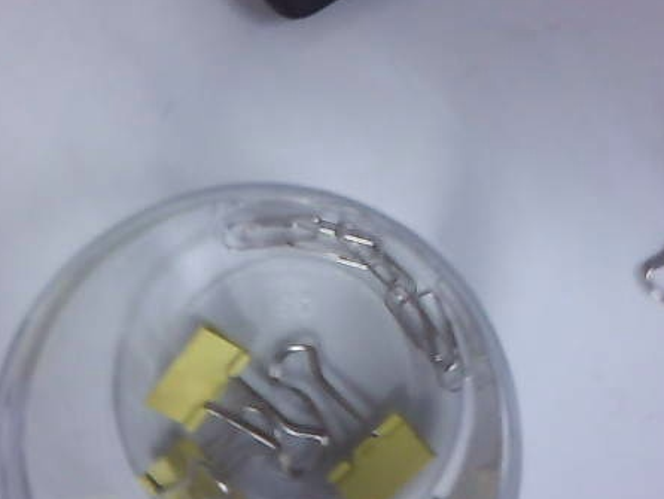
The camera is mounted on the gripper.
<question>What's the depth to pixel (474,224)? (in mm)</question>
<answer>187mm</answer>
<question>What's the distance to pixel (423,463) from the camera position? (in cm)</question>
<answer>18.1cm</answer>
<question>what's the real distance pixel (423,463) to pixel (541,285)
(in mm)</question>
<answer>58mm</answer>
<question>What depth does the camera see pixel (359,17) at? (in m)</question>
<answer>0.189m</answer>
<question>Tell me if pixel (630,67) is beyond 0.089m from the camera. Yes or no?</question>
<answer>Yes</answer>
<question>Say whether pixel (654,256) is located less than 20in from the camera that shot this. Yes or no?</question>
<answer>Yes</answer>
